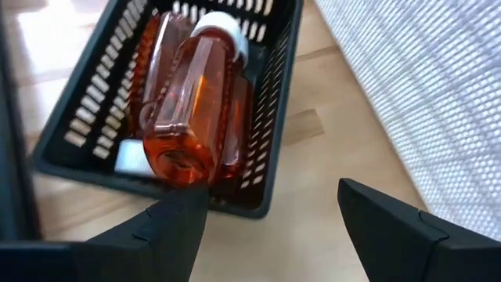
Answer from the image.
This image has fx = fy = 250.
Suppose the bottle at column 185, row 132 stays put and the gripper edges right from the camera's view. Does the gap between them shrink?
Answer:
no
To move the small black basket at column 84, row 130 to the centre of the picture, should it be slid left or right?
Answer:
right
